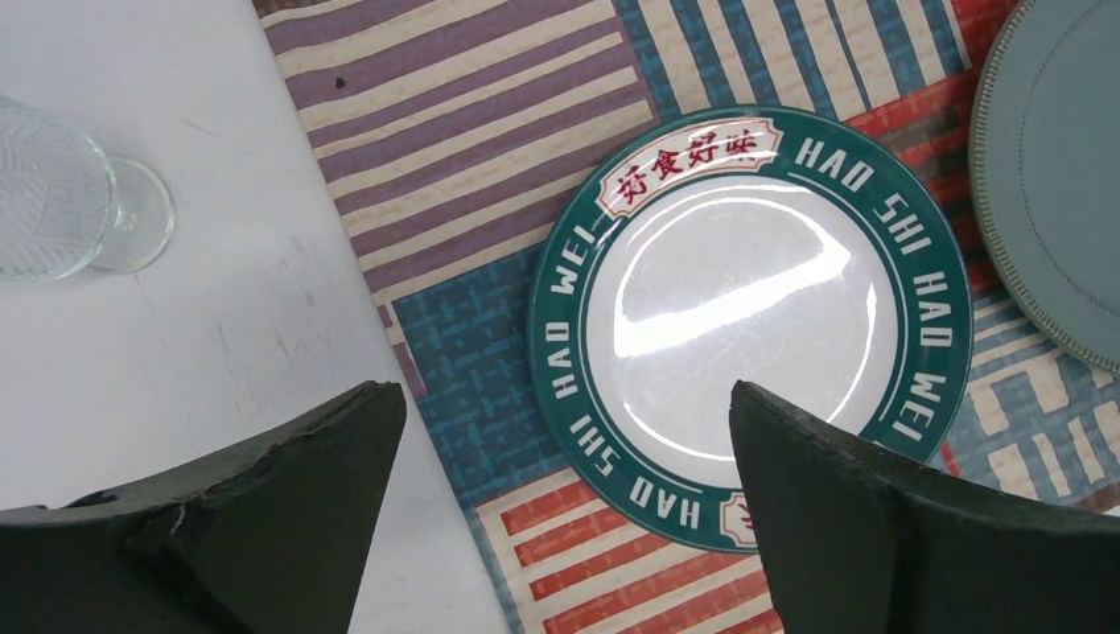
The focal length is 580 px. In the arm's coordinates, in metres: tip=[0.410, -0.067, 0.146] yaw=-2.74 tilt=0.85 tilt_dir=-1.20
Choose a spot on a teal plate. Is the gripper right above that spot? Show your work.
Teal plate: at (1044, 119)
Where the gripper would land: (556, 357)
Error right in the picture ≈ 0.229 m
Error up in the picture ≈ 0.111 m
Picture right, in the arm's axes = (cos(yaw), sin(yaw)) = (cos(-2.74), sin(-2.74)) = (-0.920, -0.391)
Picture up, in the arm's axes = (-sin(yaw), cos(yaw)) = (0.391, -0.920)
Move = error right × picture right + error up × picture up = 0.229 × (-0.920, -0.391) + 0.111 × (0.391, -0.920) = (-0.167, -0.192) m
Target = tip + move = (0.410, -0.067) + (-0.167, -0.192) = (0.243, -0.259) m
Distance to move = √((-0.167)² + (-0.192)²) = 0.254 m
Lined up (within 0.02 m)? 0.254 ≥ 0.02, so no
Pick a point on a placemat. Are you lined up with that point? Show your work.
Placemat: at (468, 99)
Where the gripper would land: (556, 357)
Error right in the picture ≈ -0.042 m
Error up in the picture ≈ 0.120 m
Picture right, in the arm's axes = (cos(yaw), sin(yaw)) = (cos(-2.74), sin(-2.74)) = (-0.920, -0.391)
Picture up, in the arm's axes = (-sin(yaw), cos(yaw)) = (0.391, -0.920)
Move = error right × picture right + error up × picture up = -0.042 × (-0.920, -0.391) + 0.120 × (0.391, -0.920) = (0.086, -0.094) m
Target = tip + move = (0.410, -0.067) + (0.086, -0.094) = (0.496, -0.161) m
Distance to move = √(0.086² + (-0.094)²) = 0.127 m
Lined up (within 0.02 m)? 0.127 ≥ 0.02, so no
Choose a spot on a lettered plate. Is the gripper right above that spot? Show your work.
Lettered plate: at (752, 260)
Where the gripper would land: (556, 357)
Error right in the picture ≈ 0.092 m
Error up in the picture ≈ 0.045 m
Picture right, in the arm's axes = (cos(yaw), sin(yaw)) = (cos(-2.74), sin(-2.74)) = (-0.920, -0.391)
Picture up, in the arm's axes = (-sin(yaw), cos(yaw)) = (0.391, -0.920)
Move = error right × picture right + error up × picture up = 0.092 × (-0.920, -0.391) + 0.045 × (0.391, -0.920) = (-0.067, -0.077) m
Target = tip + move = (0.410, -0.067) + (-0.067, -0.077) = (0.343, -0.144) m
Distance to move = √((-0.067)² + (-0.077)²) = 0.102 m
Lined up (within 0.02 m)? 0.102 ≥ 0.02, so no
